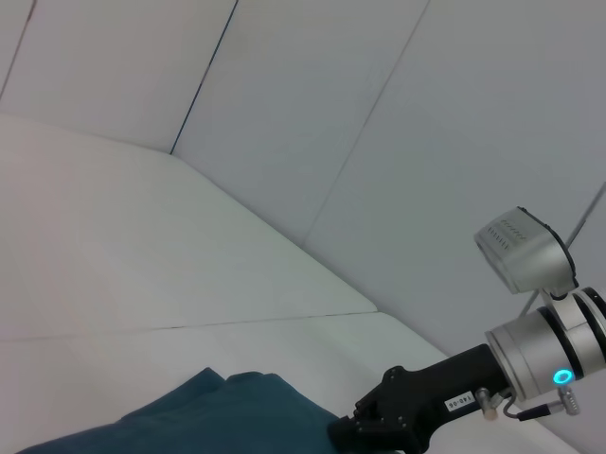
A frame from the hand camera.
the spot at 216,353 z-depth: 55.3 centimetres.
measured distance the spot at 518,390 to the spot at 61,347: 34.9 centimetres.
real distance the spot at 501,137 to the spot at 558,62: 12.4 centimetres.
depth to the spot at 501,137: 85.6 centimetres.
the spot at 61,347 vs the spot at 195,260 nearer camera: The spot at 61,347.
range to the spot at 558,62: 81.6 centimetres.
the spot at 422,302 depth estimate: 91.2 centimetres.
